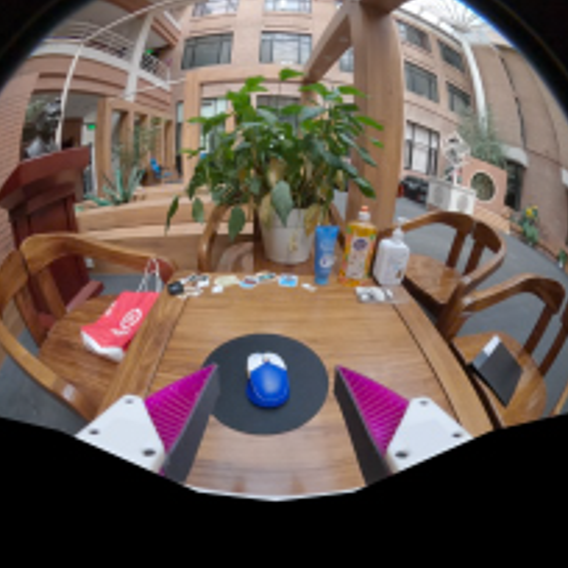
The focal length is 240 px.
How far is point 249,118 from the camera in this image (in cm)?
79.0

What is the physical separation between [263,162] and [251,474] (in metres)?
1.01

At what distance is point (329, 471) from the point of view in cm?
24.2

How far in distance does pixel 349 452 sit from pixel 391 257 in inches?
20.17

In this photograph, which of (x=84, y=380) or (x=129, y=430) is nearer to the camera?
(x=129, y=430)

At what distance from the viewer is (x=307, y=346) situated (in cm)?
45.5

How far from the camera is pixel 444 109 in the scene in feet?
16.49

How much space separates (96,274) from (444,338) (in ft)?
8.08

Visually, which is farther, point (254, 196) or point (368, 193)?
point (254, 196)

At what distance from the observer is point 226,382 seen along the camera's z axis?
366 millimetres

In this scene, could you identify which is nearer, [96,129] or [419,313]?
[419,313]

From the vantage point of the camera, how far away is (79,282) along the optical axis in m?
1.26

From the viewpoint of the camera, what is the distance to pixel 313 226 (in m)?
1.01

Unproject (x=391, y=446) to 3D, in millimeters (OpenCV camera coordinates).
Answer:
(40, 60, 67)

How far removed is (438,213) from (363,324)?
129.5 cm

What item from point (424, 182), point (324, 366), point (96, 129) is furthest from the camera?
point (424, 182)

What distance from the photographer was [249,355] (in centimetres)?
42.4

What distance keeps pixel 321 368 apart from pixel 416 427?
34.2 cm

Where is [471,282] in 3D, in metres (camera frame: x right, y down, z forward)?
(0.788, -0.002, 0.788)

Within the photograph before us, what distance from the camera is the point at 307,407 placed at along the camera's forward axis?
0.34 metres

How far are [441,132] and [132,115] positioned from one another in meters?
9.23

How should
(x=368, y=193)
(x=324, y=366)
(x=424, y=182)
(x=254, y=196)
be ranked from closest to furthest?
(x=324, y=366) < (x=368, y=193) < (x=254, y=196) < (x=424, y=182)

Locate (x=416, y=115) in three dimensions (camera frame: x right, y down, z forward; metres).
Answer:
(4.220, -5.241, 5.327)
